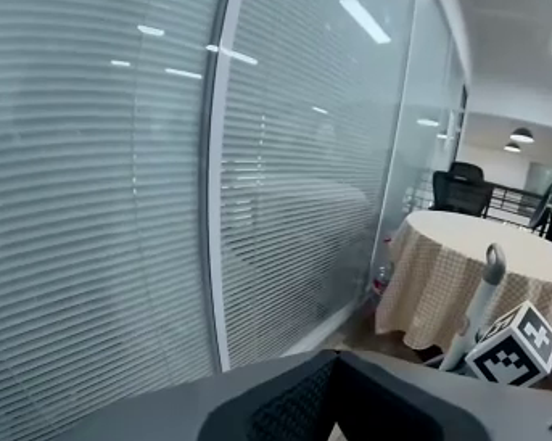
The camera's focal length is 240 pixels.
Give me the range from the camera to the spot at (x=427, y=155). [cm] Roughly 179 centimeters from the viewpoint.
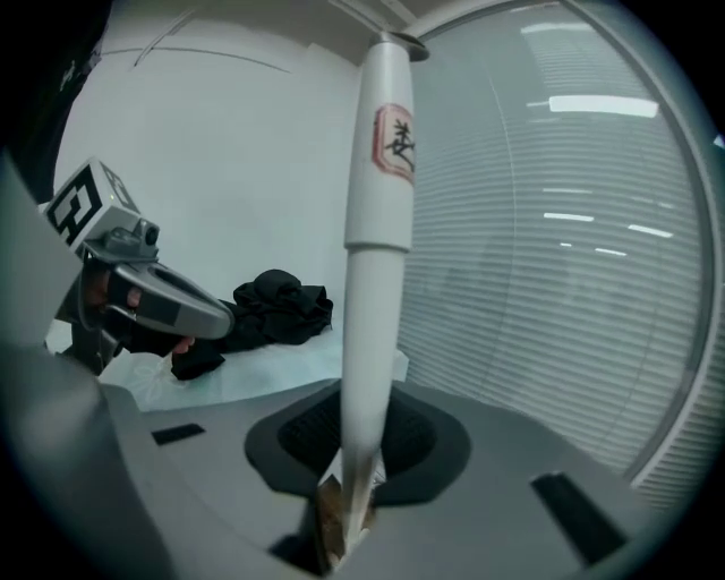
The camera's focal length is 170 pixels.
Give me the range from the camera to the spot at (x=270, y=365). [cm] Roughly 31 centimeters from the viewpoint.
